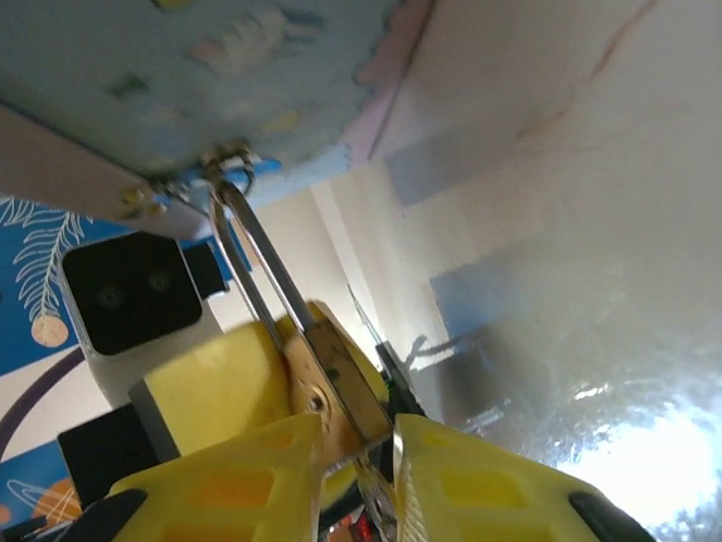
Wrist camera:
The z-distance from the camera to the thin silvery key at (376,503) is 101mm.
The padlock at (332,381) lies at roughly 94mm from the camera.
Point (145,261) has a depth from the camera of 187mm.
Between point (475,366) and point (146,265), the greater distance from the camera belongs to point (146,265).
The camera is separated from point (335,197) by 389mm.
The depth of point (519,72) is 62mm.
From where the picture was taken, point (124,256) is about 183mm away.
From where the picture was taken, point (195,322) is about 191mm away.
